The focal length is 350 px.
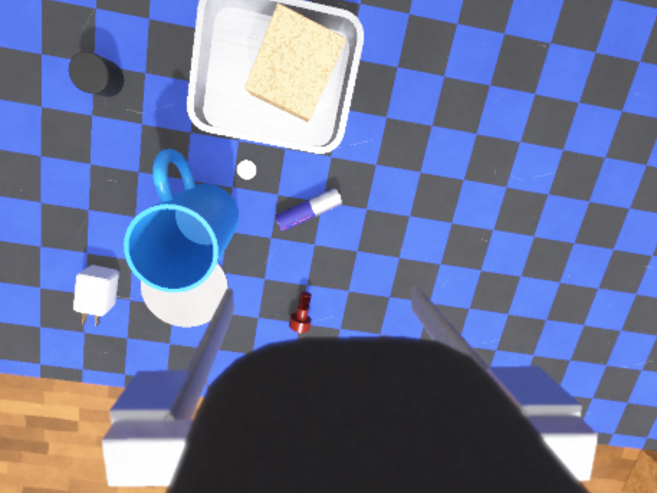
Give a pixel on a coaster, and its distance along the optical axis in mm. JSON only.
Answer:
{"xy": [187, 303], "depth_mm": 363}

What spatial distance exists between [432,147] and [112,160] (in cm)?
31.1

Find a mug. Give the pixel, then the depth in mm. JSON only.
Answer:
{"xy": [177, 235], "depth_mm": 327}

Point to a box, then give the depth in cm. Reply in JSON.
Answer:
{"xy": [293, 63], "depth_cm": 25.8}

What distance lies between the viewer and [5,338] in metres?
0.35

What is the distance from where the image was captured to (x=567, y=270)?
0.41m

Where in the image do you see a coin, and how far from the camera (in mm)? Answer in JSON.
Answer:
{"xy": [246, 170], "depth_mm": 330}

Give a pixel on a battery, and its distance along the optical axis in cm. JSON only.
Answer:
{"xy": [308, 209], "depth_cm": 33.3}

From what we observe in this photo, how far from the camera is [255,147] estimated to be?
0.33 metres

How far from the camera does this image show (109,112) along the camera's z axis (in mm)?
300

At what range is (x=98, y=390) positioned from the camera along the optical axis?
1.15 m

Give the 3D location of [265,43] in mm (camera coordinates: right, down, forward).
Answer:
(-49, -155, 251)

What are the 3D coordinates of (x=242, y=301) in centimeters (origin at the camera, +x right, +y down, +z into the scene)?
(-9.5, 5.7, 37.3)

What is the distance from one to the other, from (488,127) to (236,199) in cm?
25.7

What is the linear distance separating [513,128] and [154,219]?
0.35m

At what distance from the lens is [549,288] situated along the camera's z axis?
41.2 centimetres

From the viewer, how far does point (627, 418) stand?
48.1 cm

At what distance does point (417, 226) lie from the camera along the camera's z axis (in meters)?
0.37

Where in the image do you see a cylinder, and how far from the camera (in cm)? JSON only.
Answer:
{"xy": [95, 75], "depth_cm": 26.4}
